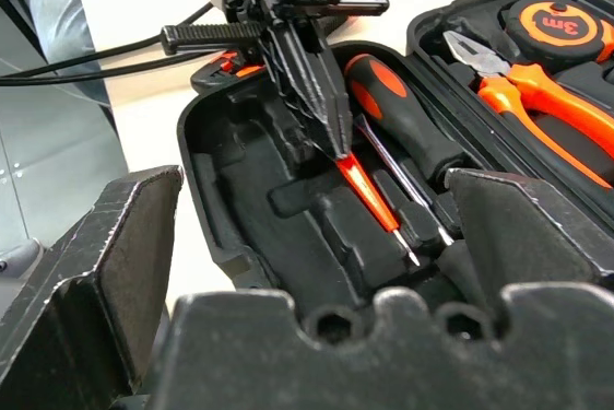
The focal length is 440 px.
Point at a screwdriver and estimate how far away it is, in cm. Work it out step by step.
Position in the image: (351, 168)
Edges: (344, 159), (413, 261)
Size in pixels = √((413 - 344)² + (261 - 159)²) = 123 px
True size ≈ 5.8 cm
Distance from the camera = focal length · true size / size in pixels = 440 · 5.8 / 123 = 20.7 cm
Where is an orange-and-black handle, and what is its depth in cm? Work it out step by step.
Position in the image: (385, 97)
Edges: (385, 129), (418, 101)
Size in pixels = √((418 - 385)² + (129 - 101)²) = 43 px
True size ≈ 2.3 cm
Distance from the camera = focal length · true size / size in pixels = 440 · 2.3 / 43 = 23.5 cm
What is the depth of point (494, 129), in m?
0.221
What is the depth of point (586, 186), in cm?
19.9
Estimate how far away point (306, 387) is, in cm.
4.1
